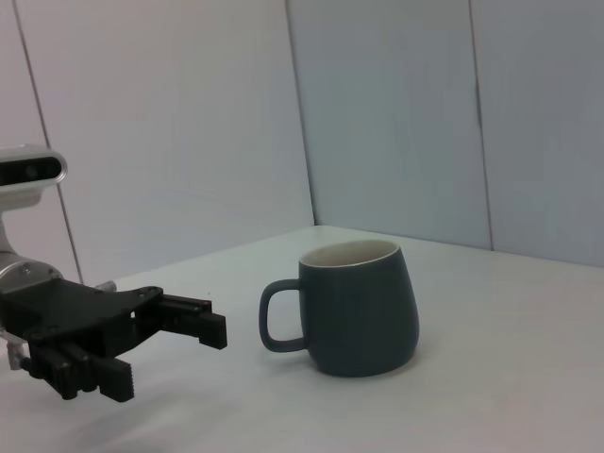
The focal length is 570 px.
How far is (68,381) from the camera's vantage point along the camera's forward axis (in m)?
0.33

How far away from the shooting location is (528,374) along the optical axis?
396 millimetres

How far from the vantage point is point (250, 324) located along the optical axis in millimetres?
578

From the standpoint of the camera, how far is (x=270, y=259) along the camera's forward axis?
839 millimetres

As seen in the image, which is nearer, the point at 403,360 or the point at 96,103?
the point at 403,360

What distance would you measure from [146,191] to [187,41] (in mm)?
234

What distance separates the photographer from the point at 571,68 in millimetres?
555

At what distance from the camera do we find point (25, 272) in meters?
0.42

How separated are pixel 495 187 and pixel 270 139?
420mm

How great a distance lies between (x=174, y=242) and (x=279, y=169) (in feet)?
0.72

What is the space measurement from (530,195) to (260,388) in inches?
14.78

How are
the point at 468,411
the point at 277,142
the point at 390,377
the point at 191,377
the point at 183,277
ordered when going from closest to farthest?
the point at 468,411
the point at 390,377
the point at 191,377
the point at 183,277
the point at 277,142

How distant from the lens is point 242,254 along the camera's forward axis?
89.4 cm

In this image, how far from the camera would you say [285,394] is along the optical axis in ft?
1.37

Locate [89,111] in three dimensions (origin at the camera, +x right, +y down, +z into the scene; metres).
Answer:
(-0.305, -0.161, 0.801)

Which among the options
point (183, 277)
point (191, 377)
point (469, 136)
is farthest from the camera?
point (183, 277)

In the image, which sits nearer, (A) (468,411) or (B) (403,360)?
(A) (468,411)

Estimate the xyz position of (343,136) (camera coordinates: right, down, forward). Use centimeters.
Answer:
(5.6, -14.4, 89.5)

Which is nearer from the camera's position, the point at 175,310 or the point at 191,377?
the point at 175,310

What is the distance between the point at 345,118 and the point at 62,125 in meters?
0.40

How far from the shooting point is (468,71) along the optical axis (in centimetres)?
66.0

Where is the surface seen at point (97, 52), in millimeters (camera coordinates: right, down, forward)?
(-291, -243, 798)

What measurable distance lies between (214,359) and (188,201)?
0.43m
